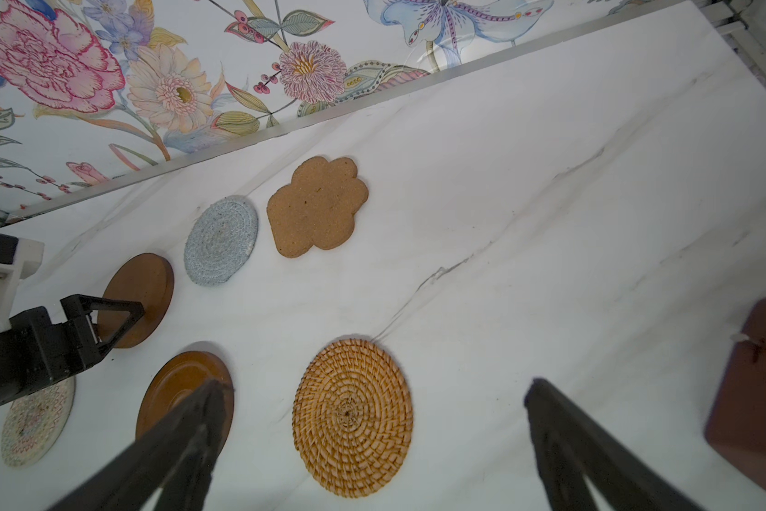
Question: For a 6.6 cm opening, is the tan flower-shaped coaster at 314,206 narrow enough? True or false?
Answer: False.

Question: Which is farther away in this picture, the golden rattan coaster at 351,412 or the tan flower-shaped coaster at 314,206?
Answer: Probably the tan flower-shaped coaster.

